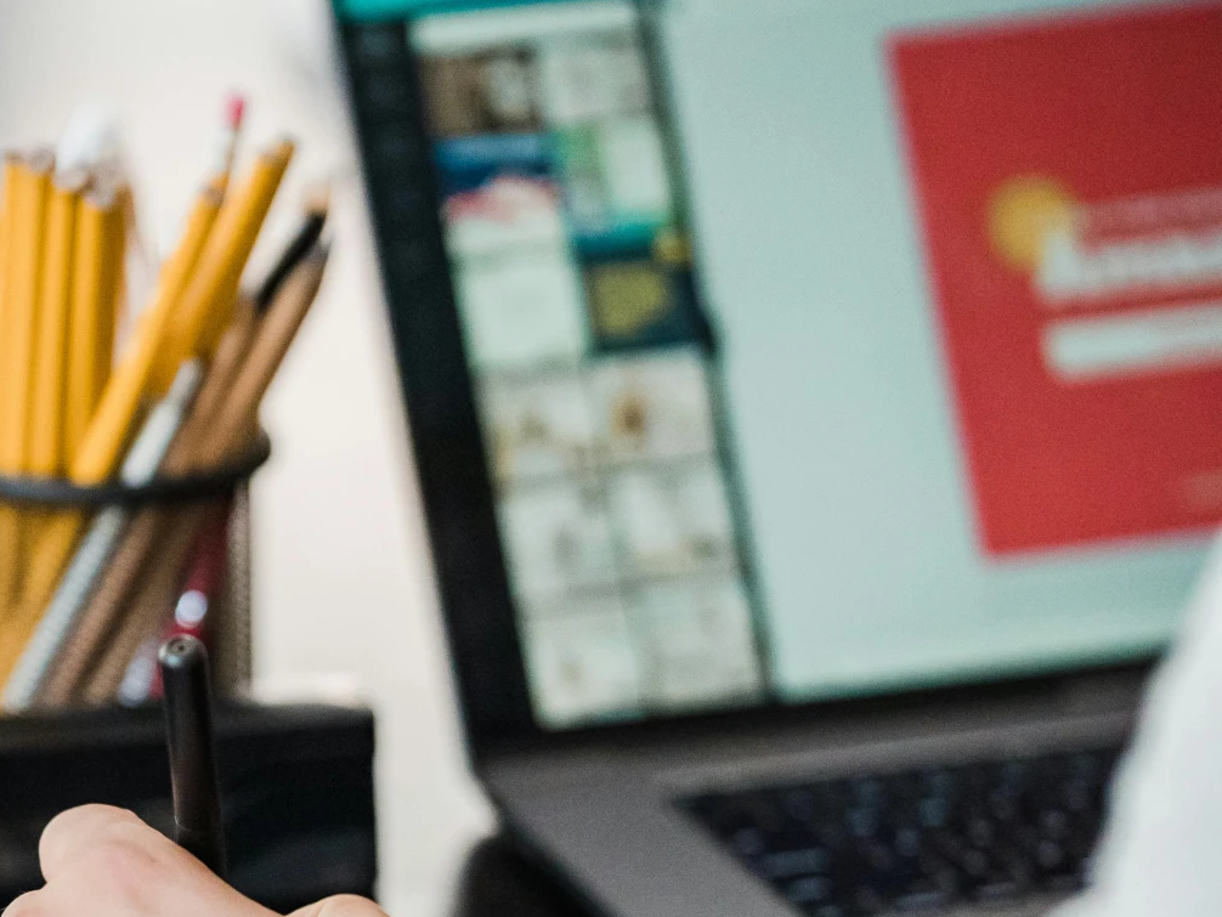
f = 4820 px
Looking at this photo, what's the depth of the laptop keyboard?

around 1.27 m

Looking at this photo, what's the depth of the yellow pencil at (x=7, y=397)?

around 1.26 m

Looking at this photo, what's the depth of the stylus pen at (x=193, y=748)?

around 1.07 m

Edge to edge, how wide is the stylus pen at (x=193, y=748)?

around 0.01 m

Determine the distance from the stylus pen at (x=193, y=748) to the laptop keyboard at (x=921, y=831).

around 0.27 m

